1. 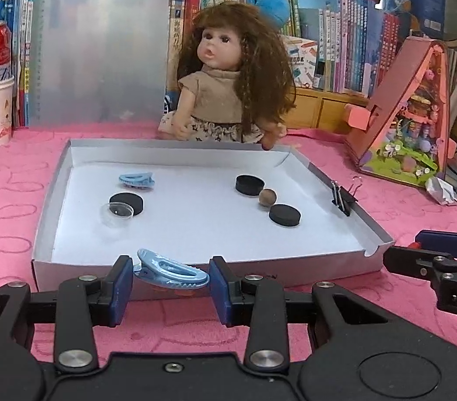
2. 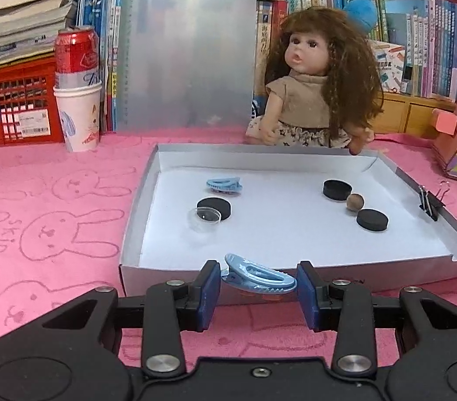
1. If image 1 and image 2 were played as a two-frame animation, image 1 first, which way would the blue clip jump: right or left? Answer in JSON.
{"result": "right"}
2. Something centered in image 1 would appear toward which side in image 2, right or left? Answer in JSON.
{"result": "right"}
